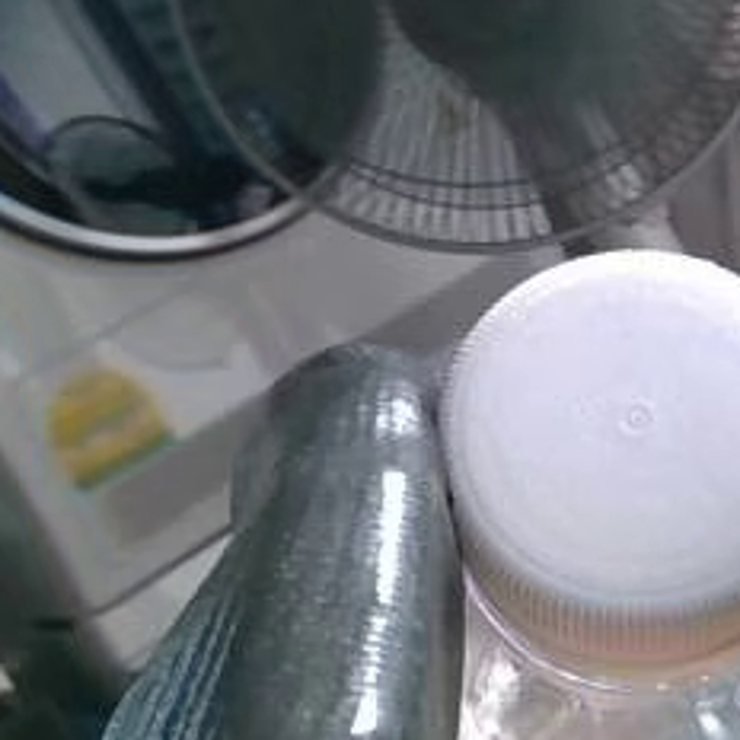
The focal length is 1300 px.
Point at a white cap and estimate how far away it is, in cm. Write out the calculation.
Position in the image: (639, 406)
Endpoints: (641, 253), (641, 665)
Apparent span = 665 - 253 = 412 px
Actual span ≈ 3.0 cm
Depth = focal length · actual span / apparent span = 1300 · 3.0 / 412 = 9.5 cm
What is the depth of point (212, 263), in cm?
103.4
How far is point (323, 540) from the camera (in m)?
0.072
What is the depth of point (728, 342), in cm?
9.1
